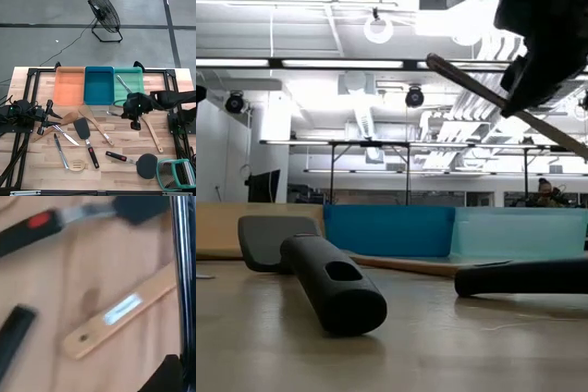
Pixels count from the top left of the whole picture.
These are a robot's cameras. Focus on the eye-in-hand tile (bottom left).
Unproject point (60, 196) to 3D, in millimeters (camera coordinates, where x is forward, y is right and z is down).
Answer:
(366, -40, -111)

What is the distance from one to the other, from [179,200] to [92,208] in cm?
24.8

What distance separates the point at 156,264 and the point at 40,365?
14.7 centimetres

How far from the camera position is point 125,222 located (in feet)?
1.071

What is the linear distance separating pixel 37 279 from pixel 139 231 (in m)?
0.117

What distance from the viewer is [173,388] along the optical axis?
0.236 feet

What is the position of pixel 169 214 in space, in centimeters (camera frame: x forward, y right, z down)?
(31.5, 7.6, -8.6)

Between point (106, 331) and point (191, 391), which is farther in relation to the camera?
point (106, 331)

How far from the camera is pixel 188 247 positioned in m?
0.089

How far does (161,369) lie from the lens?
0.287ft

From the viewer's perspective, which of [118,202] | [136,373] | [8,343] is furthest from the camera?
[118,202]

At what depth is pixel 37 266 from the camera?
1.099 ft

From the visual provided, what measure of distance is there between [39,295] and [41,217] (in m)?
0.077

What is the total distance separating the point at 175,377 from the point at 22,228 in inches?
10.85

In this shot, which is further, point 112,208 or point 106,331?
point 112,208

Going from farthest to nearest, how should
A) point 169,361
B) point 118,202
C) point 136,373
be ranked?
point 118,202, point 136,373, point 169,361

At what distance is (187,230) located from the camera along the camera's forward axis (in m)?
0.088

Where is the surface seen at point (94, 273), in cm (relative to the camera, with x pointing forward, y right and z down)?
(31.2, -0.2, -2.1)

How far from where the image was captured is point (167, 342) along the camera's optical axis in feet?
0.861

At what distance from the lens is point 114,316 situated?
27.8 centimetres

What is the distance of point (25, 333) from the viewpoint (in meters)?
0.301

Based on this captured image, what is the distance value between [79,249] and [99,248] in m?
0.022
